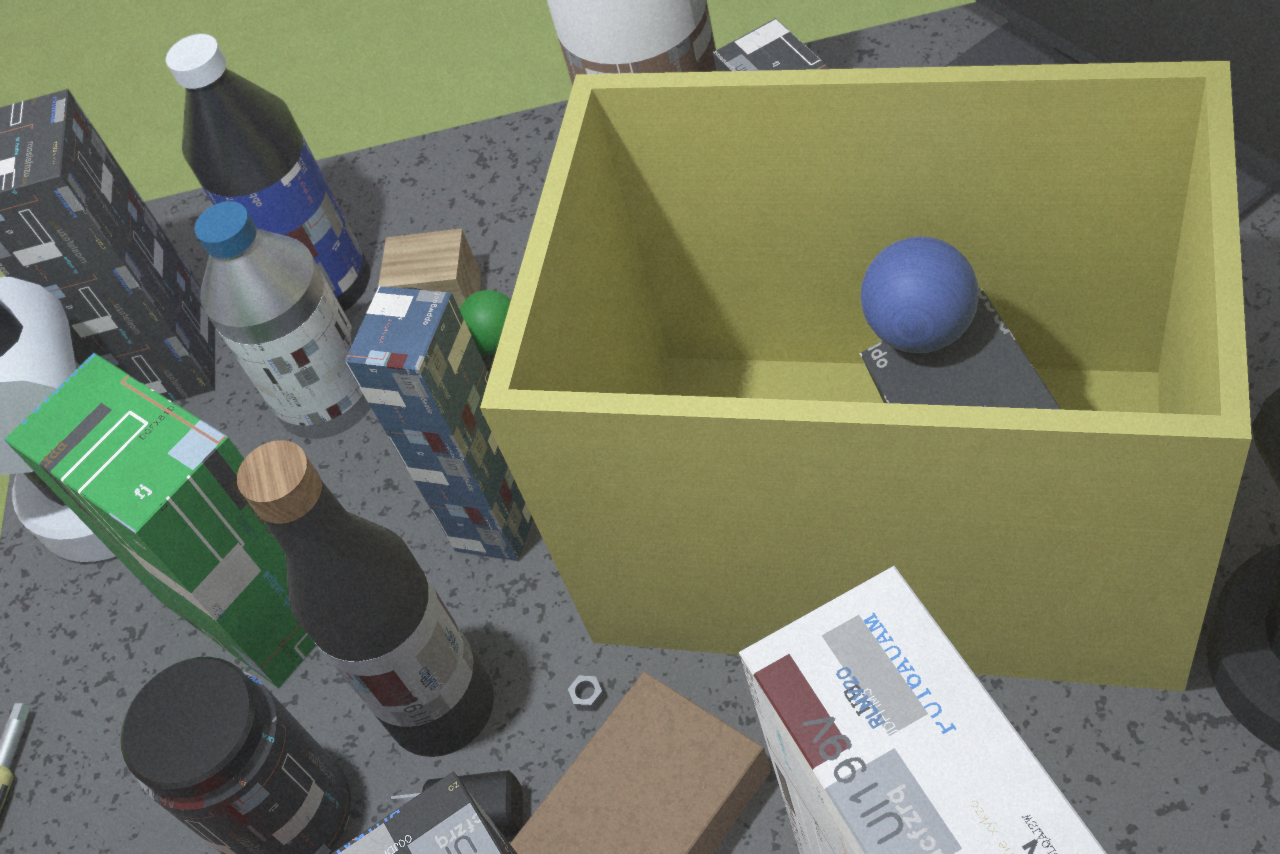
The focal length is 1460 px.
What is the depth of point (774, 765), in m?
0.516
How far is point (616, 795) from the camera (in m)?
0.702
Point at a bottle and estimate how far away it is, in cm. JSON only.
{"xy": [279, 322], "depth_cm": 81.8}
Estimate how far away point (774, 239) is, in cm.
77.8
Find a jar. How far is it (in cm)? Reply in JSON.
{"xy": [233, 762], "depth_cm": 65.0}
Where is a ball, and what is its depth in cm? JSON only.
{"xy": [919, 294], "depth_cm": 68.9}
